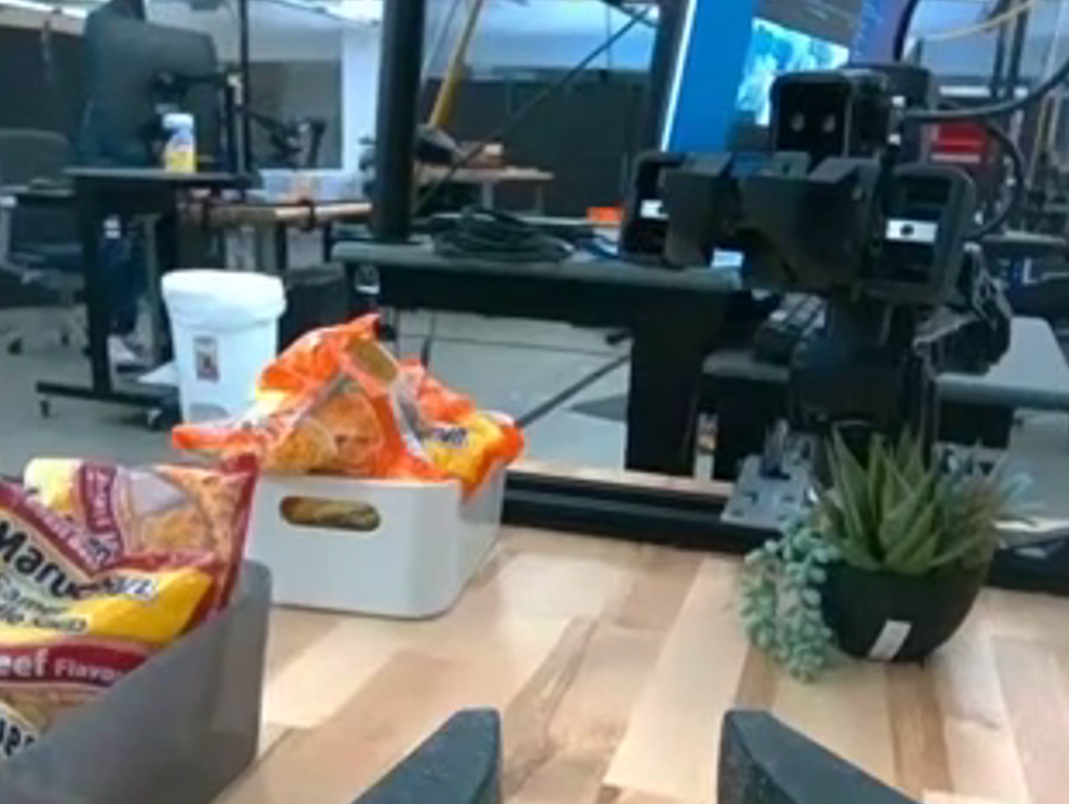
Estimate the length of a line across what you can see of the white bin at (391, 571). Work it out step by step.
True span ~ 7.7 cm
Edges: (376, 481), (380, 615)
Apparent span = sqrt((380 - 376)**2 + (615 - 481)**2) = 134 px
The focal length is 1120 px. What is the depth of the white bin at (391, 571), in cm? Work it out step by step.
Distance from the camera = focal length * true span / apparent span = 1120 * 7.7 / 134 = 64.4 cm
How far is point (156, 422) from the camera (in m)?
4.286
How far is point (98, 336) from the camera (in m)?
4.350
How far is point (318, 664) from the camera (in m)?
0.571
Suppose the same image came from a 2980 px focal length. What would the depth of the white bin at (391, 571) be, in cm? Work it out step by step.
Distance from the camera = focal length * true span / apparent span = 2980 * 7.7 / 134 = 171.2 cm
